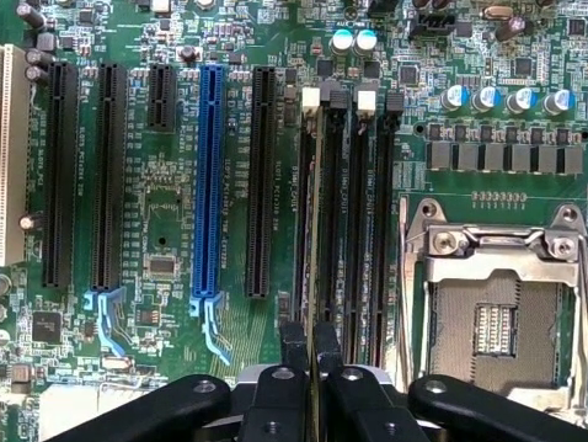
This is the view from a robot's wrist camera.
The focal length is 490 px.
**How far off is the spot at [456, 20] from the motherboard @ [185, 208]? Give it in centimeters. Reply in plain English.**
Measured point to point, the motherboard @ [185, 208] and the spot at [456, 20] are 13.3cm apart.

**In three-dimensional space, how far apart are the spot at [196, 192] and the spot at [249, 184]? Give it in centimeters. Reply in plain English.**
The distance separating the spot at [196, 192] and the spot at [249, 184] is roughly 2.1cm.

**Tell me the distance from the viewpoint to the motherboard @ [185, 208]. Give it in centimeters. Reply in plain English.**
In this image, the depth of the motherboard @ [185, 208] is roughly 19.5cm.

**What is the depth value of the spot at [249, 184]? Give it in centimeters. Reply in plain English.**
The spot at [249, 184] has a depth from the camera of 19.0cm.

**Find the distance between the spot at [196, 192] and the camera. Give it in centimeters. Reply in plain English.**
The spot at [196, 192] is at a depth of 18.9cm.

